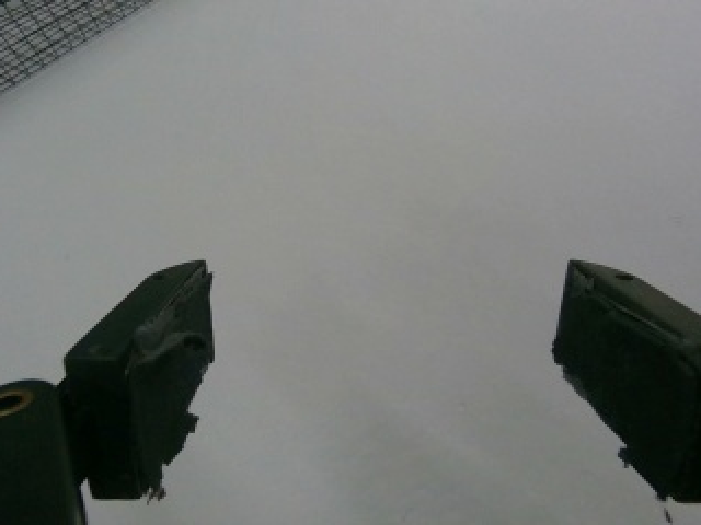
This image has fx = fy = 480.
Prompt: Is the point at (371, 381) located more distant from the camera compared to the point at (428, 493)? (yes/no)
Response: Yes

Prompt: How far off is the point at (18, 294) from whoever took this picture (centimetres)?
Response: 23.0

Prompt: What's the distance from my viewpoint to the point at (169, 348) (centimetres)?
Response: 7.5

Prompt: Judge whether the point at (382, 254) lies more than 10 cm away from the camera. (yes/no)
Response: Yes

Prompt: how far away is the point at (511, 176) from the camera in this shot
[centimetres]
Response: 23.3

Prompt: From this vantage point, how far off is the point at (669, 276) (centimetres)?
Response: 18.9

